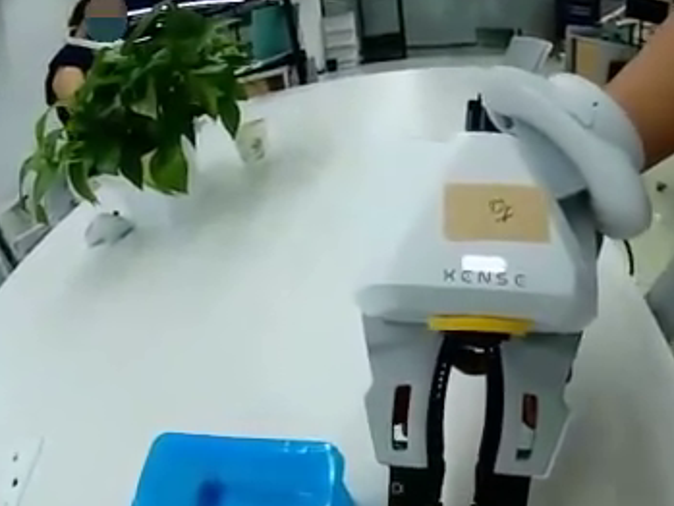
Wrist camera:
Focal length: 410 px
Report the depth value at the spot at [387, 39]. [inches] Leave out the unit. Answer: 227.0
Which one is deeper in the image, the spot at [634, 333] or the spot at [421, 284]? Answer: spot at [634, 333]
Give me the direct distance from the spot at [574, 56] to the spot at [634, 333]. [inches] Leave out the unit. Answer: 217.2
